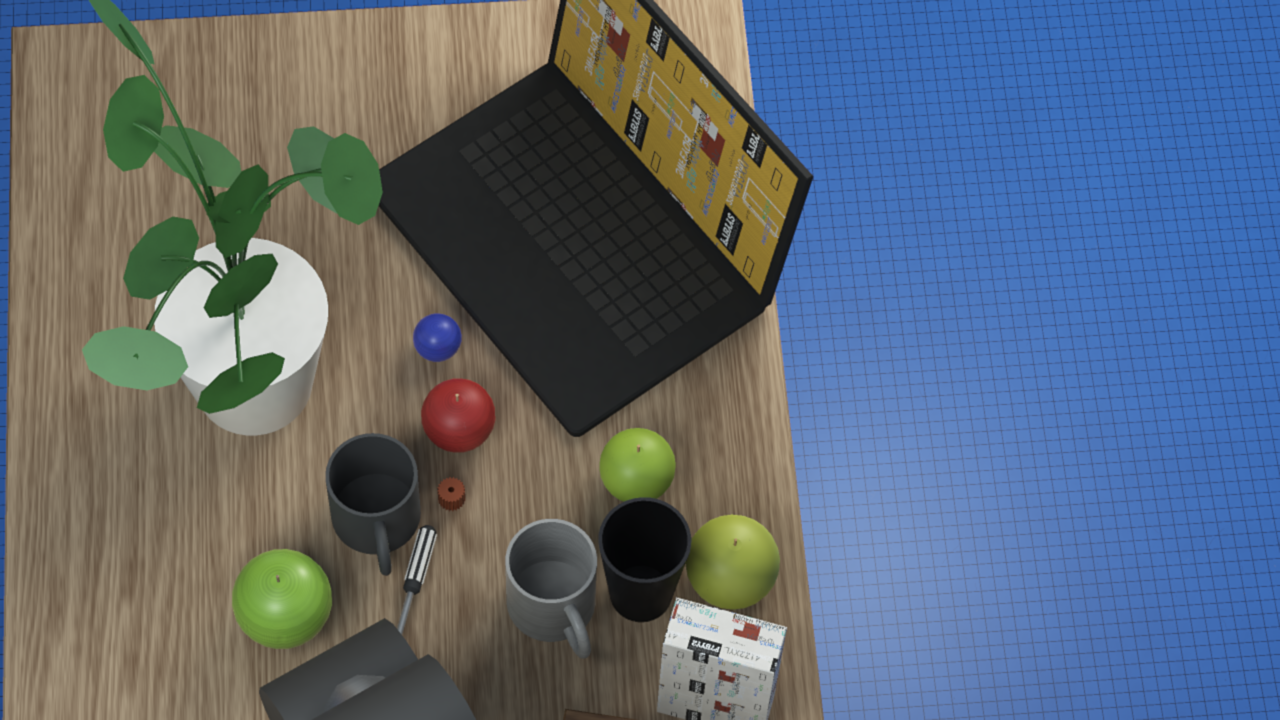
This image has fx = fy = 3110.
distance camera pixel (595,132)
2.85 m.
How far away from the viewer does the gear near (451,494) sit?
2.67 m.
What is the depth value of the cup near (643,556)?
2.65 m.
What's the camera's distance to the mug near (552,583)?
2.65 m.
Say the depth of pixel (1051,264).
3.62 m.
